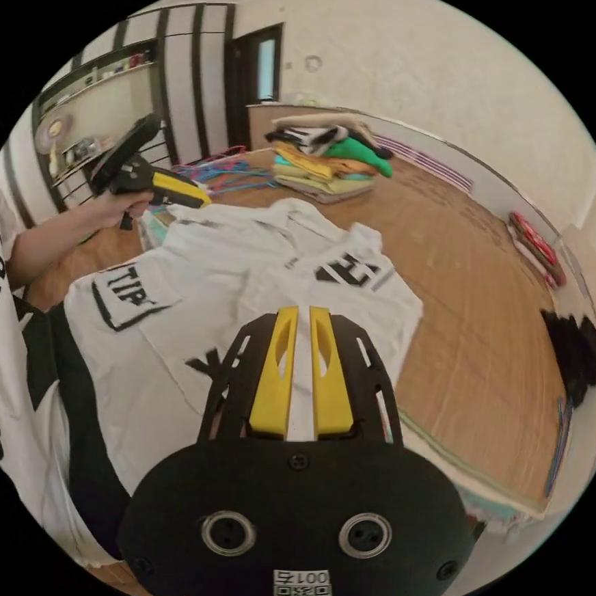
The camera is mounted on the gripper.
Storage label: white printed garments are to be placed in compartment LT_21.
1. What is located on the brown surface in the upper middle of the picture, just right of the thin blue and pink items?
It is a stack of folded cloth items in several colours.
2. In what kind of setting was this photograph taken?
Indoors, in a furnished room.
3. Given the point at [374, 412] and the point at [373, 322], return the one closer to the camera.
The point at [374, 412] sits closer.
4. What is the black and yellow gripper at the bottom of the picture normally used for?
It is normally used for grasping and holding objects.
5. From where this photo was taken, how far away is the shirt near [238, 270]? No need to be exact.
I'd estimate 344 mm.
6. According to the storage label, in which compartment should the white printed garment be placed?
The white printed garment should be placed in compartment LT_21.
